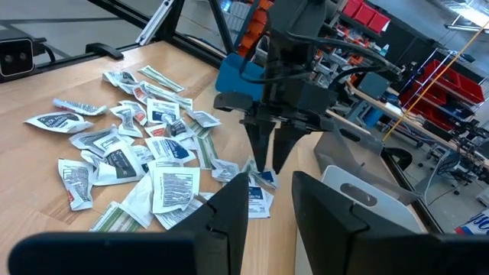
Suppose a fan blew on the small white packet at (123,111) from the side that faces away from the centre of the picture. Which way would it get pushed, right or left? right
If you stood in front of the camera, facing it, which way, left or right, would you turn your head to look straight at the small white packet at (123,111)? right
